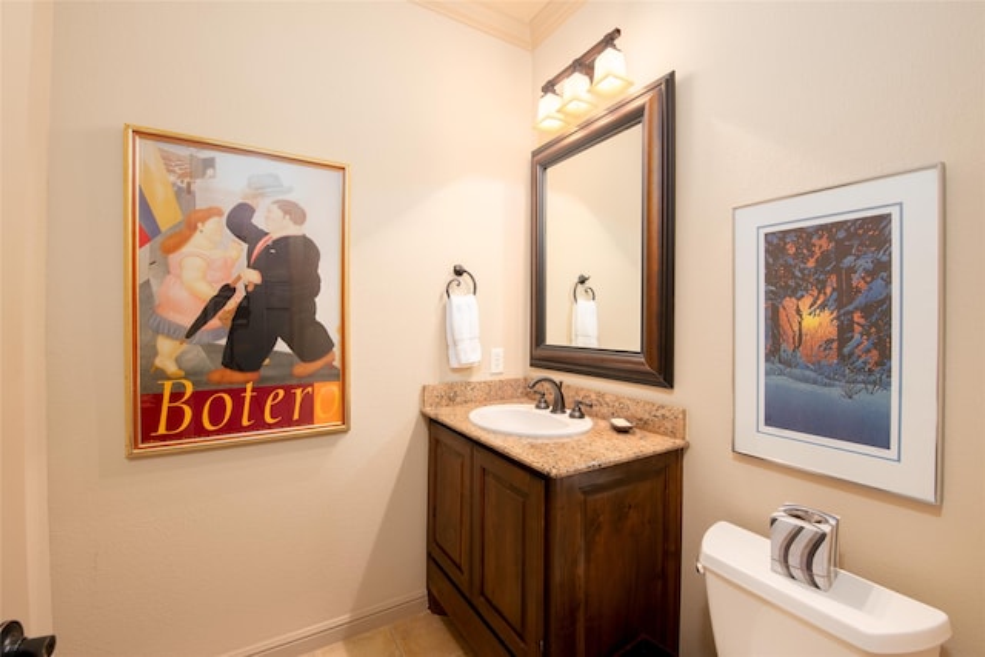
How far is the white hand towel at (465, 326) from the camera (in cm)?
188.0
